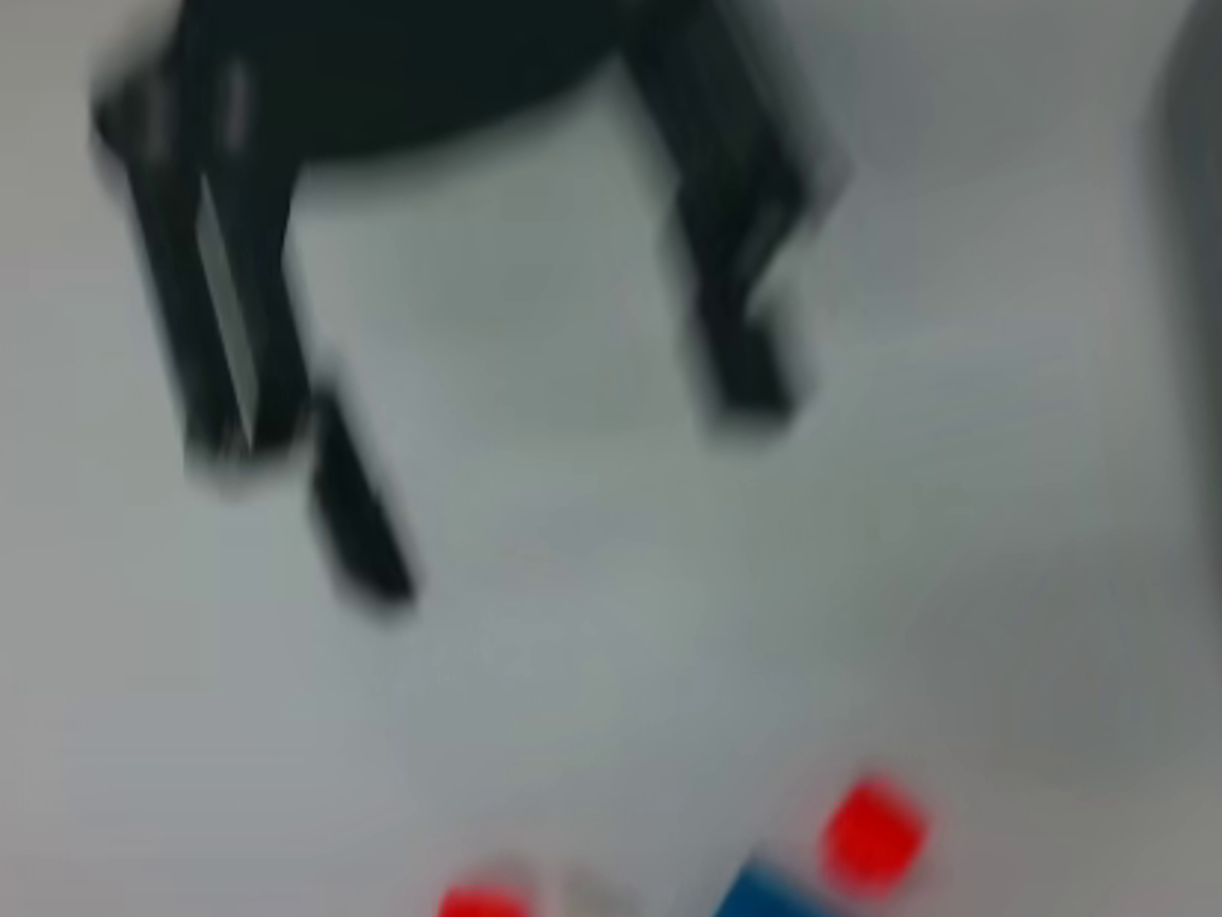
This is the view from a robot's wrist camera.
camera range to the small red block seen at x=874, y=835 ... 0.34 meters
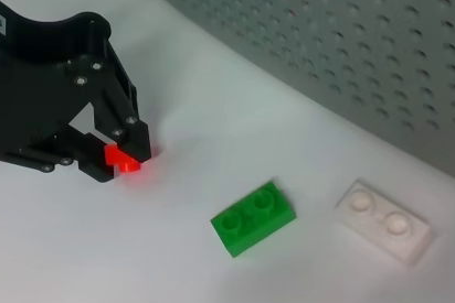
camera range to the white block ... 0.25 meters
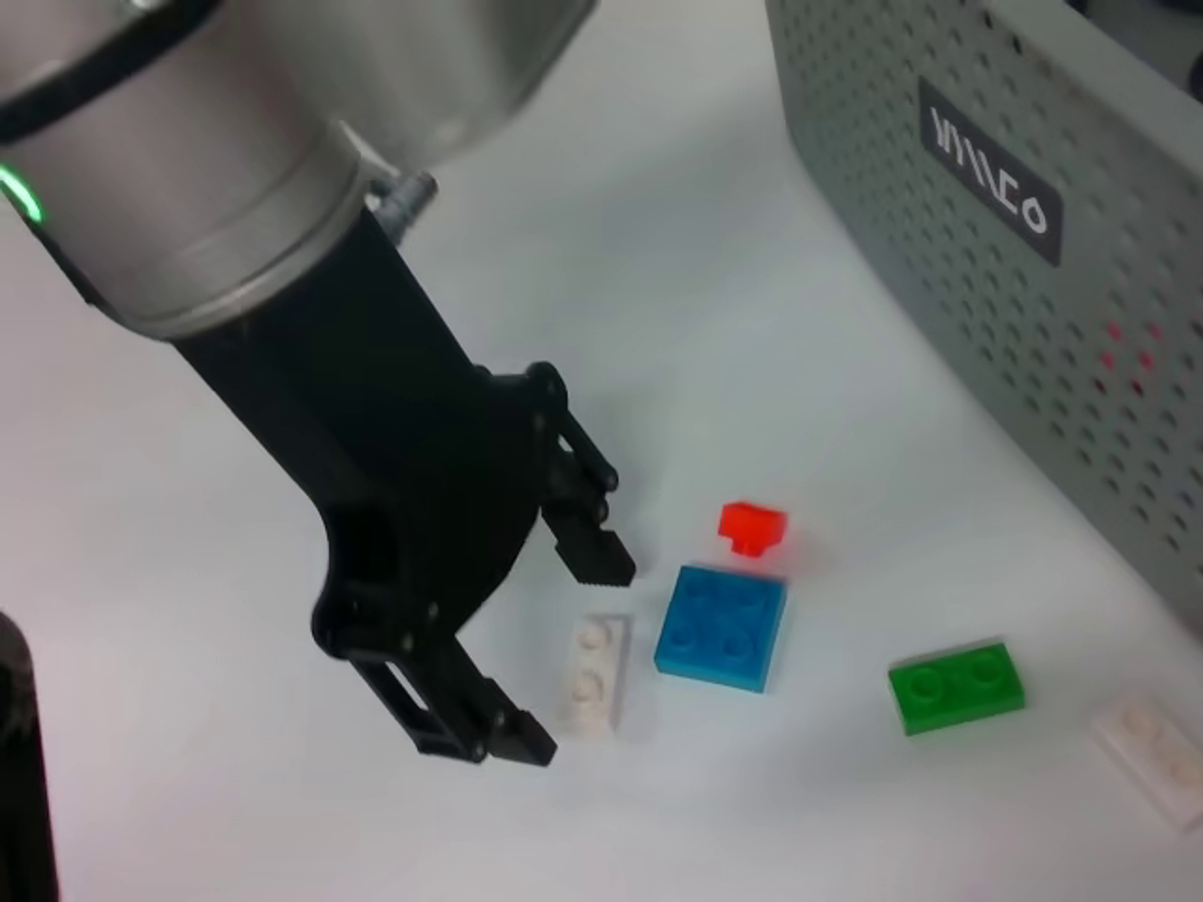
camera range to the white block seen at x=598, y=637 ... 0.34 meters
